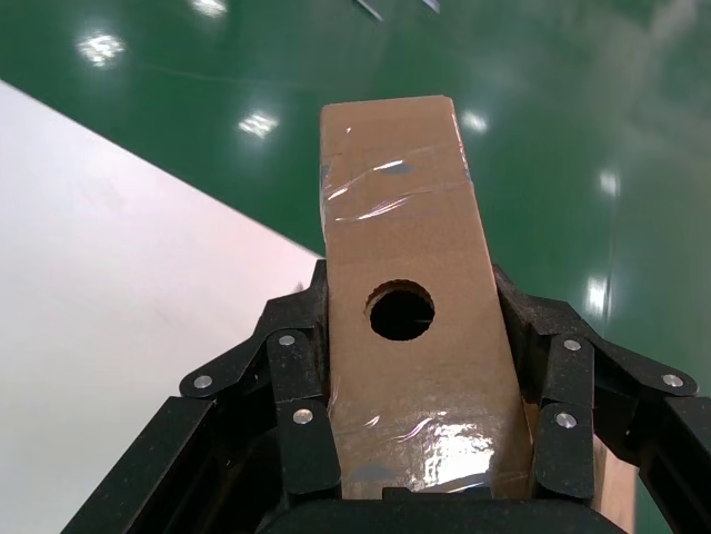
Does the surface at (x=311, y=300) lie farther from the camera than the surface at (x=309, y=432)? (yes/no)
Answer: Yes.
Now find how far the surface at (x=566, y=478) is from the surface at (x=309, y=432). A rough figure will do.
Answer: Looks like 2 inches.
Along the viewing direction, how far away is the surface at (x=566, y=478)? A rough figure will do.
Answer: Approximately 3 inches.
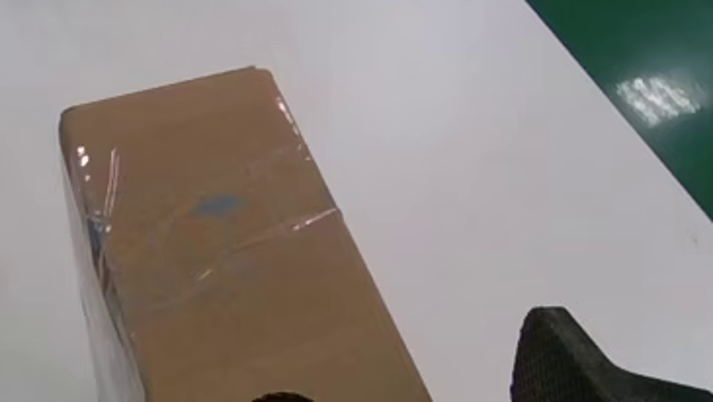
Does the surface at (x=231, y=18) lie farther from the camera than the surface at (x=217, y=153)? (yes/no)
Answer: Yes.
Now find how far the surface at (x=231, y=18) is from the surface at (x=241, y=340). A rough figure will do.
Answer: Looks like 16 inches.
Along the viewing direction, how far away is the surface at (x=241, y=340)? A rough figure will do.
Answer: Approximately 6 inches.
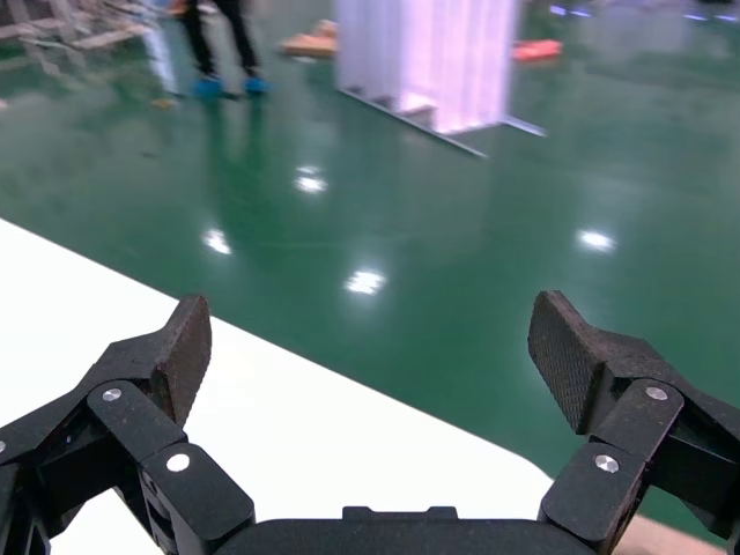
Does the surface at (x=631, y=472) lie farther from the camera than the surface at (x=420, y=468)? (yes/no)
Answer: No.
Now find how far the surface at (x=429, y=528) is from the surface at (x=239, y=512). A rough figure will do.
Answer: Looks like 1 inch.
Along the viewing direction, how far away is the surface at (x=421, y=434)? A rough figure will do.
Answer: Approximately 19 inches.
